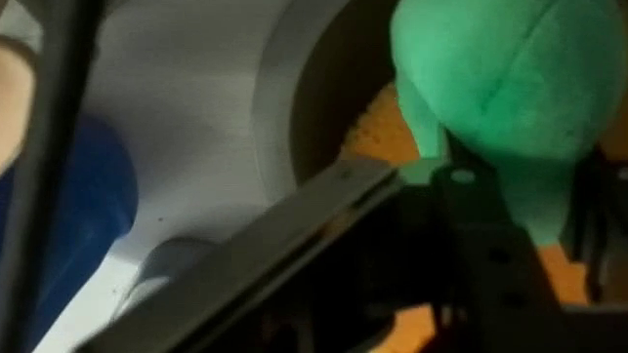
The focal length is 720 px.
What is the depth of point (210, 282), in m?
0.10
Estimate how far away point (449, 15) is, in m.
0.14
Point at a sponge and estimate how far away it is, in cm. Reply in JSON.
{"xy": [511, 51], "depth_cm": 13.7}
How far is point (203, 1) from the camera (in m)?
0.20
